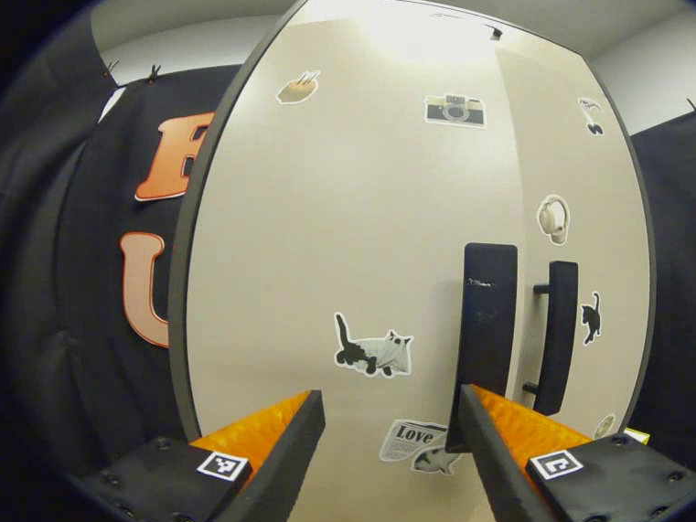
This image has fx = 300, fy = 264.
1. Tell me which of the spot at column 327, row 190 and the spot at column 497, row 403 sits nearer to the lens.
spot at column 497, row 403
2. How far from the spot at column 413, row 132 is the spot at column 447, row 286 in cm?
14.8
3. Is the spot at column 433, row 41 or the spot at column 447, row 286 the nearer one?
spot at column 447, row 286
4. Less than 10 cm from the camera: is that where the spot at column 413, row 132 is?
nope
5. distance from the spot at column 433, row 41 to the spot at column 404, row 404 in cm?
42.8
